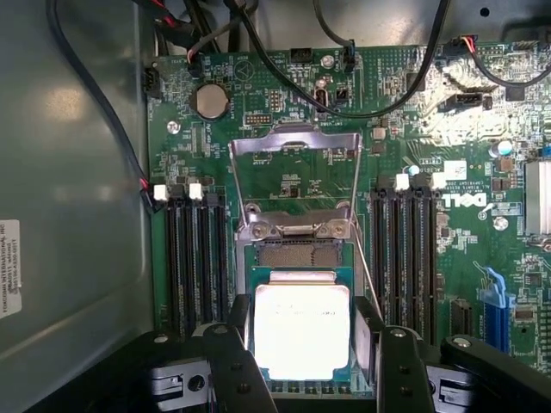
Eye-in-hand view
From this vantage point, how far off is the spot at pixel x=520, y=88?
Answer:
19.7 cm
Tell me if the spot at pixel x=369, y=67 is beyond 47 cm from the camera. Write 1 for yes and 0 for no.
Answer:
0
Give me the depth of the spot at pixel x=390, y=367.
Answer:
8.4 cm
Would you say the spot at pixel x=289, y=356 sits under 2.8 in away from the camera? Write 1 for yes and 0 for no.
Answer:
0
